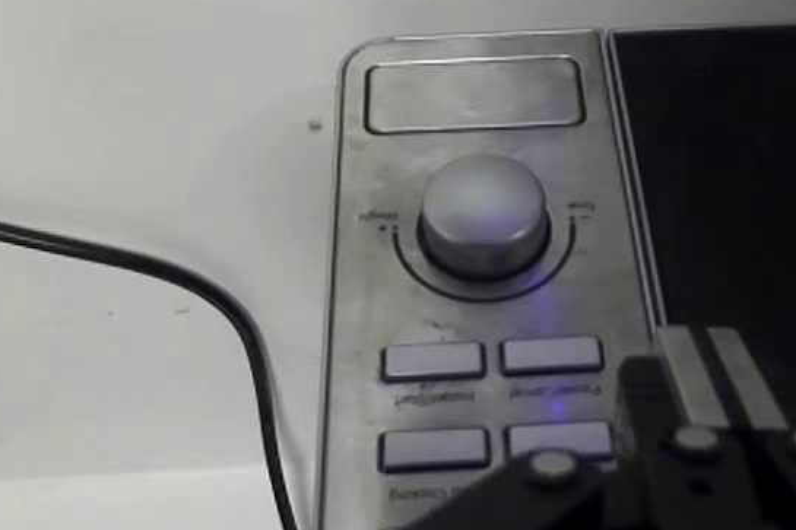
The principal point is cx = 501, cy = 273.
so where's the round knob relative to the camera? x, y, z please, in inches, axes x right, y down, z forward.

(-0.2, -0.6, 9.4)

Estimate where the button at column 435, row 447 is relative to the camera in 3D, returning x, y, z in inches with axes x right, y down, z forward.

(-0.6, 1.5, 8.4)

